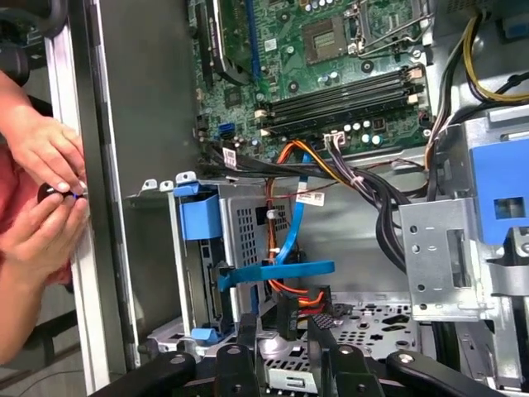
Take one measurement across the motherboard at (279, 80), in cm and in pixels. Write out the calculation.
Actual size ≈ 25.0 cm
Opposite edges: (196, 80), (425, 80)
Apparent size = 425 − 196 = 229 px
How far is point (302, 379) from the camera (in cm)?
19.0
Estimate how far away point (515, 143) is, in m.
0.143
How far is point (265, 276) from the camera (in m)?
0.182
